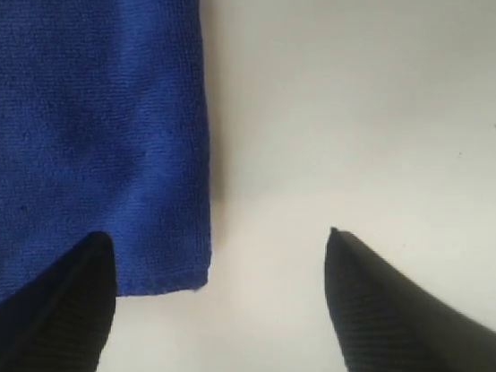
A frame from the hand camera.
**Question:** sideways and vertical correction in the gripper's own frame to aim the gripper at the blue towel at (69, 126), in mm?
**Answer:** Left: 48 millimeters / up: 28 millimeters

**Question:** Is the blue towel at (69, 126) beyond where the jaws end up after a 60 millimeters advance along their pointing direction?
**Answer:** Nope

